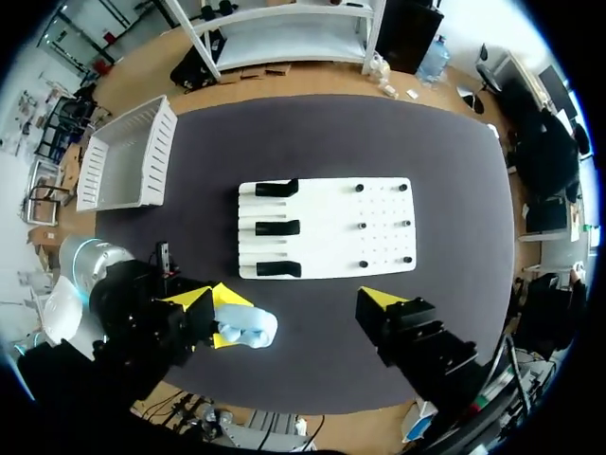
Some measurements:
- In terms of distance from the camera, does the spot at x=350, y=363 exceed the spot at x=133, y=153?
- No
- In terms of distance from the camera, does the spot at x=364, y=283 exceed the spot at x=143, y=136?
- No
- How far does the camera sit from the spot at x=372, y=220? Answer in a sentence.
- The depth is 30.4 cm.
- I'd like the distance from the camera to the spot at x=385, y=206. Tell me briefly.
- Roughly 30.4 cm.
- how far is the spot at x=364, y=283 from the spot at x=385, y=206 in real life
Tell me briefly.
- 13.2 cm or so.
